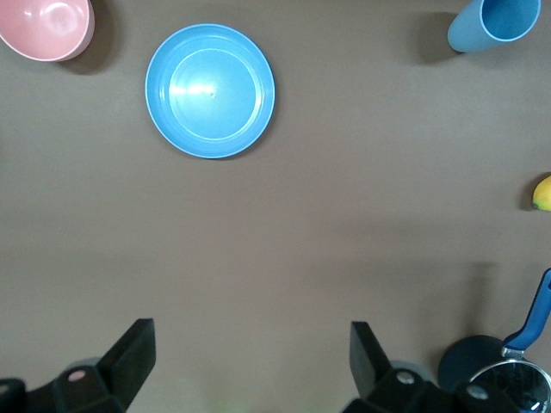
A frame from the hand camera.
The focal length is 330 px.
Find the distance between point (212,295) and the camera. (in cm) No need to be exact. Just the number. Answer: 60
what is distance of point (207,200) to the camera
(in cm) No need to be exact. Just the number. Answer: 57
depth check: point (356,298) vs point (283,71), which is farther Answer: point (356,298)
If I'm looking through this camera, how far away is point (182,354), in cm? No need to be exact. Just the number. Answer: 63
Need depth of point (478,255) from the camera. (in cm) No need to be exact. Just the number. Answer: 60
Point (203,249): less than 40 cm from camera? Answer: no
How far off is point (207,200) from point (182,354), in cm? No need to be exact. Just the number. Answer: 30
